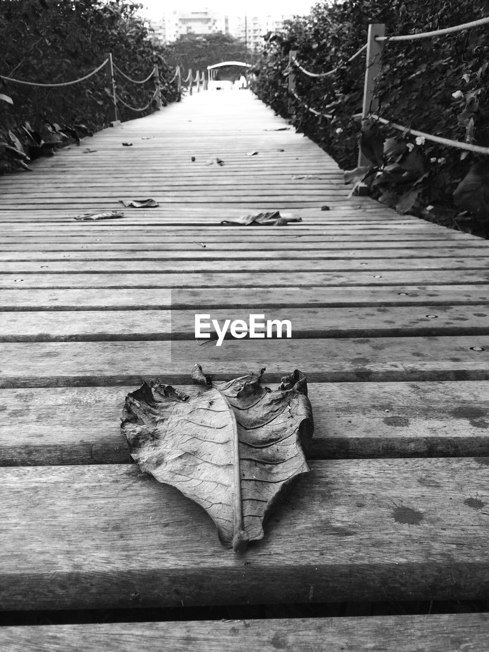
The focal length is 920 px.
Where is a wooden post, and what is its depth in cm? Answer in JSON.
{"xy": [371, 76], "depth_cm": 470.1}
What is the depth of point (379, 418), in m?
2.191
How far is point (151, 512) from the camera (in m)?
1.983
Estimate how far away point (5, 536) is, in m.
1.943
